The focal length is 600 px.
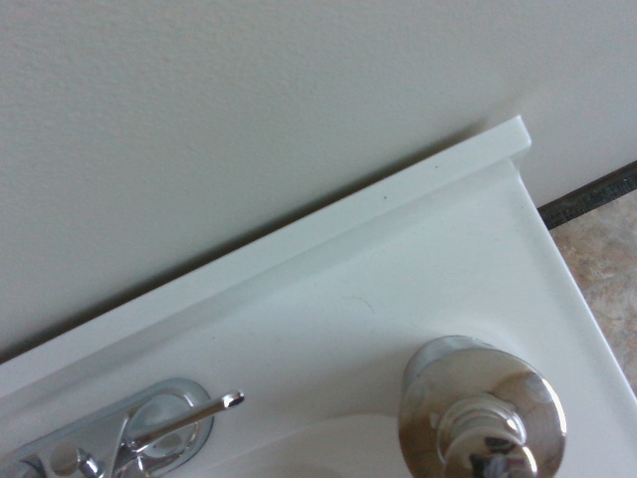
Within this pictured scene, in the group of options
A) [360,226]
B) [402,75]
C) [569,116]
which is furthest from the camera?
[569,116]

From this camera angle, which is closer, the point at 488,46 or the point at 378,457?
the point at 488,46

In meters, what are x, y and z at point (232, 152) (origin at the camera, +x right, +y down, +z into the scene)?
(-0.032, -0.030, 0.222)

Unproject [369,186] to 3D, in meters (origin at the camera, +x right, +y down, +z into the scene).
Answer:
(0.026, -0.024, 0.309)

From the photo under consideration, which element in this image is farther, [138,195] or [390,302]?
[390,302]

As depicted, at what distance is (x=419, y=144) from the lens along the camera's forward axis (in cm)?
30.8

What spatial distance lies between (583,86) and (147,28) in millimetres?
269

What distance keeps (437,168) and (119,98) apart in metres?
0.18

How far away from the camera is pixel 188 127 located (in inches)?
7.58

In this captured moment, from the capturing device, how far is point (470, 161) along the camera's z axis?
12.06 inches

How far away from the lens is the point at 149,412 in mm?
343

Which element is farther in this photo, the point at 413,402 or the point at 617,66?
the point at 617,66

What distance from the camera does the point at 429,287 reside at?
0.36 meters

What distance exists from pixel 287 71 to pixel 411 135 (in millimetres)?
118

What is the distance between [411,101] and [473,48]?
0.109 ft

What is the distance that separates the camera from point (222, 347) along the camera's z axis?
1.212 ft

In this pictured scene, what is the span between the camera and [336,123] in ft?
0.78

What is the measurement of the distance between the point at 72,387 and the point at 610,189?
2.934ft

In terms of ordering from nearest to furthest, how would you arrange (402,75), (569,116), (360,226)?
(402,75) → (360,226) → (569,116)

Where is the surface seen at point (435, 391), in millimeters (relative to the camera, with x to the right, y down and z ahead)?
(43, 59, 225)

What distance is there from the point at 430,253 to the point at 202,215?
150mm

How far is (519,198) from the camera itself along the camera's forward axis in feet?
1.18

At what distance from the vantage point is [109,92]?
0.523ft
